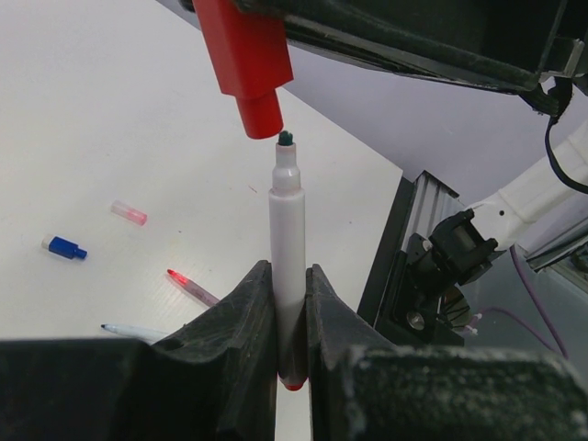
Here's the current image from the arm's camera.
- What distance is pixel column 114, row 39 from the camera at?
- 65.6 cm.
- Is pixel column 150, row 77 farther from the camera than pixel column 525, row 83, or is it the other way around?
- Pixel column 150, row 77.
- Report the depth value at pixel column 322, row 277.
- 12.4 cm.
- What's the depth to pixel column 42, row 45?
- 57.4 cm.
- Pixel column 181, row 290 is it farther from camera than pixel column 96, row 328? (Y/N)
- Y.
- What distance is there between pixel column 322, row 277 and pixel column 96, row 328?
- 32.9 cm.
